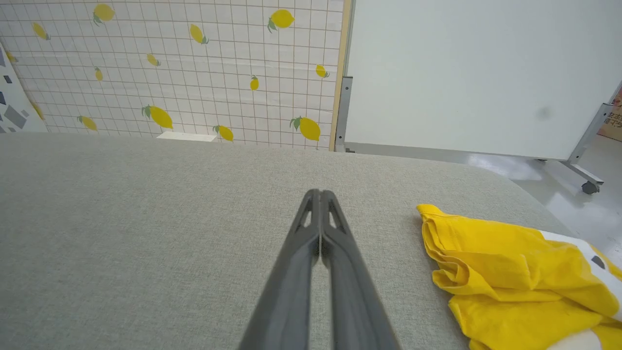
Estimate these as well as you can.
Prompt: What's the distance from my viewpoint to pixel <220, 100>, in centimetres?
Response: Its depth is about 88 centimetres.

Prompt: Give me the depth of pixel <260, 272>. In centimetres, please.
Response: Looks like 21 centimetres.

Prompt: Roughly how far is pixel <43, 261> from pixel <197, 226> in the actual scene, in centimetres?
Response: The distance is about 13 centimetres.

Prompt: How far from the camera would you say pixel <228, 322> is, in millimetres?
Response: The camera is 174 millimetres from pixel <228, 322>.

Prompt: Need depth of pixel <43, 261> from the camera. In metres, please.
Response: Pixel <43, 261> sits about 0.20 metres away.

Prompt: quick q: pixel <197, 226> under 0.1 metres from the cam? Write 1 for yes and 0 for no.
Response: 0

